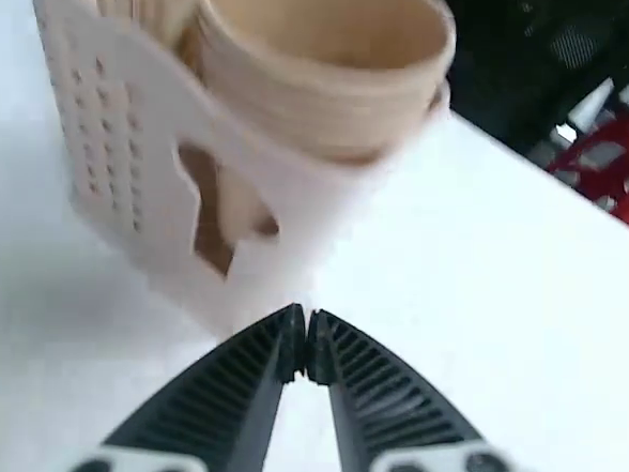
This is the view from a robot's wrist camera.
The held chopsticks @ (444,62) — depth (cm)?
This photo doesn't show any held chopsticks.

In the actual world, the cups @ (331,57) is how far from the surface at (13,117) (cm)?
22.8 centimeters.

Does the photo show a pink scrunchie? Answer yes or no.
No.

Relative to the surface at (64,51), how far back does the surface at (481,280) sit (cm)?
16.9 centimeters.

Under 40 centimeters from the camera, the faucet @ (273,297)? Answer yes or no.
This image doesn't seem to have a faucet in it.

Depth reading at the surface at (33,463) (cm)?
21.0 centimeters.

